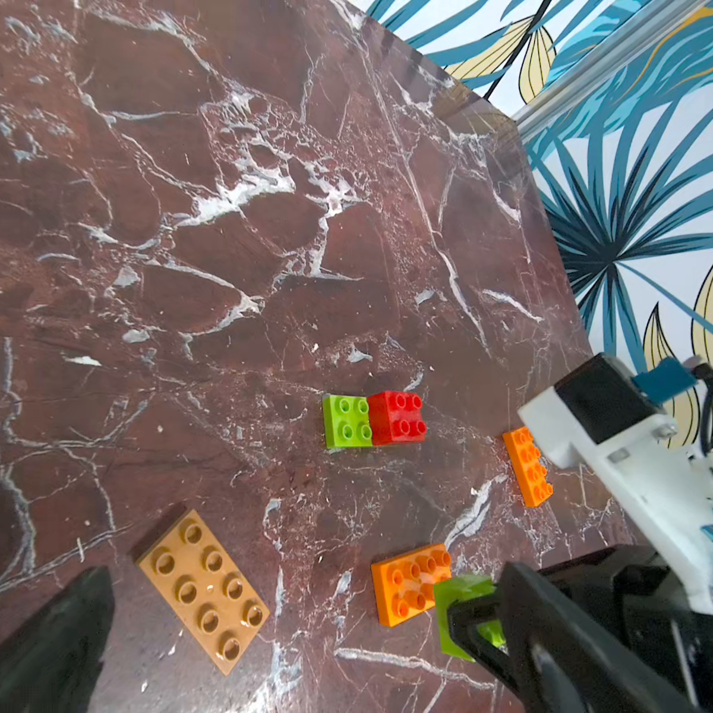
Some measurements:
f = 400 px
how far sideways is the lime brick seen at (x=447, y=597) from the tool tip 8.0 cm right
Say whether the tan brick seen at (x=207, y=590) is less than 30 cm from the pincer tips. Yes
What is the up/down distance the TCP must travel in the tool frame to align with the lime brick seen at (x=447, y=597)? 12.4 cm down
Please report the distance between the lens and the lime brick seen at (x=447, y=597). 22.1 cm
